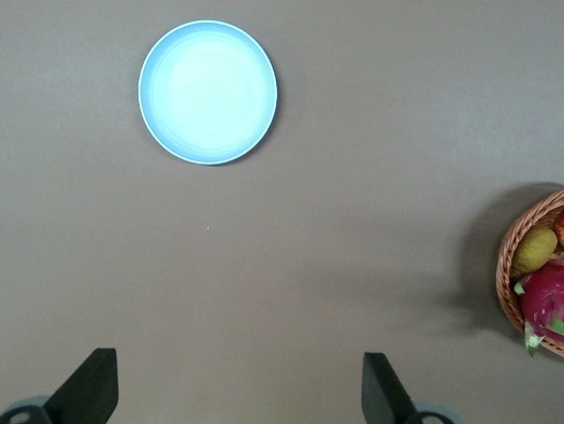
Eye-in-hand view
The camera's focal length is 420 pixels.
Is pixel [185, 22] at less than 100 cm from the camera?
yes
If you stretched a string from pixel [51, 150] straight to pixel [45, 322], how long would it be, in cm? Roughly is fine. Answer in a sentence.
The real-world distance between pixel [51, 150] and pixel [45, 322] is approximately 28 cm.
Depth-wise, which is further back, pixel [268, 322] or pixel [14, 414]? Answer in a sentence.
In terms of distance to the camera, between pixel [268, 322] and pixel [14, 414] the larger belongs to pixel [268, 322].
